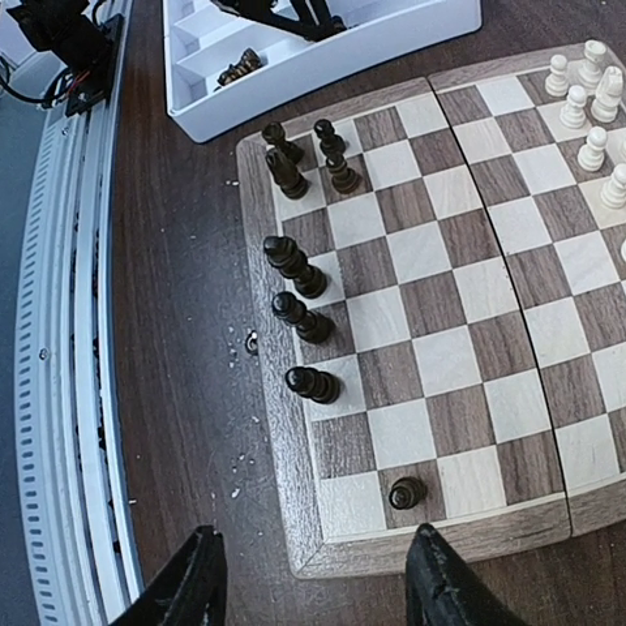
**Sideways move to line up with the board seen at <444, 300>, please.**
6.8 cm to the right

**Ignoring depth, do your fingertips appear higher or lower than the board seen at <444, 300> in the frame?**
lower

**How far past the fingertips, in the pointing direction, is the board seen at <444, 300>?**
~14.1 cm

